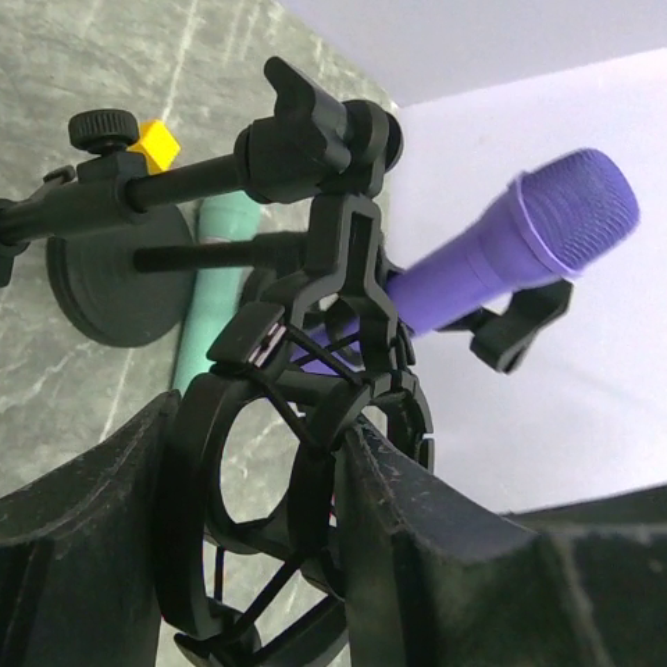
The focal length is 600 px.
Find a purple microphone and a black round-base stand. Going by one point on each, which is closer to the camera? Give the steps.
Purple microphone: at (563, 216), depth: about 23.6 cm
Black round-base stand: at (121, 305), depth: about 38.7 cm
Depths: 23.6 < 38.7
Closer: purple microphone
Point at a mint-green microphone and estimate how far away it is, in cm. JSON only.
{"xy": [228, 216], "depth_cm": 44.4}
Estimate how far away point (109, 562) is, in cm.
7.6
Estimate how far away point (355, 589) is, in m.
0.088
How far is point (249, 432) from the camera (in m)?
0.519
